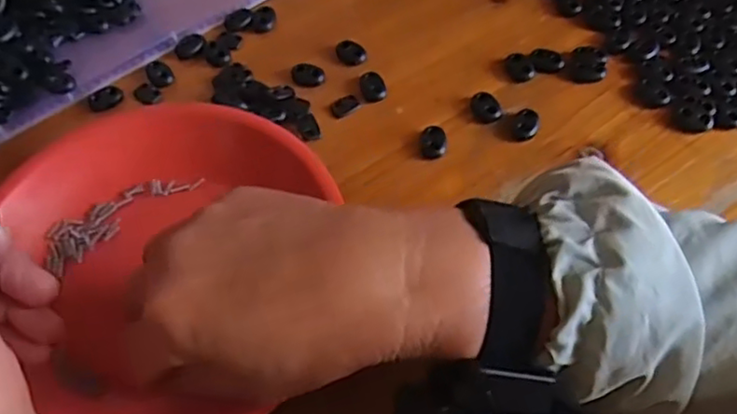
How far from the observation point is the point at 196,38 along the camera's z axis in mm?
427

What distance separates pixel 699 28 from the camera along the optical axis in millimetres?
412

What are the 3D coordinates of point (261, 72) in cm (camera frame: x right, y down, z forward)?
(-6.9, -8.7, 41.0)

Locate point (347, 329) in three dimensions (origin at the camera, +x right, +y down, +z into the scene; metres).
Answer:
(-0.007, 0.042, 0.218)

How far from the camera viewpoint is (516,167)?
0.363m

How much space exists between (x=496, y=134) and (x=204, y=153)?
0.172 meters

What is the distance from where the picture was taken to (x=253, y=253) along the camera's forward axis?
0.224 meters

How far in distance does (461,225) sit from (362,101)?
0.595 feet

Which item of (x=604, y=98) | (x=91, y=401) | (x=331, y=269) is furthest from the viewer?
(x=604, y=98)

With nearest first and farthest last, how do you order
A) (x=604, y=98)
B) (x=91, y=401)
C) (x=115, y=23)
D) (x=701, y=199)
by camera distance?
(x=91, y=401)
(x=701, y=199)
(x=604, y=98)
(x=115, y=23)

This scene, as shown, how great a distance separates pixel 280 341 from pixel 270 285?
0.020 m

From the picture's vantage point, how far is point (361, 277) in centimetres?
21.9

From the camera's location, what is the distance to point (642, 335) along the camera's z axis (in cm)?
22.3

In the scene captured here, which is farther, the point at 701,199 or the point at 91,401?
the point at 701,199

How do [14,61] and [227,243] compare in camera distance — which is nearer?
[227,243]

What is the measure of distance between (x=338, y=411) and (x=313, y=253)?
10.5cm

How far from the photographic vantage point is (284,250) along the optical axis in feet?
0.740

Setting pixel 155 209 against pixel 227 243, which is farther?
pixel 155 209

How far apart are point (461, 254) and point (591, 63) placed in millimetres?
228

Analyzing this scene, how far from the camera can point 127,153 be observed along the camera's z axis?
36.4 cm

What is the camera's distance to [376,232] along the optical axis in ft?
0.758

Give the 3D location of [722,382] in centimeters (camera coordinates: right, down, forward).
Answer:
(13.3, 6.6, 23.8)

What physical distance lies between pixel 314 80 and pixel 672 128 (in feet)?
0.719
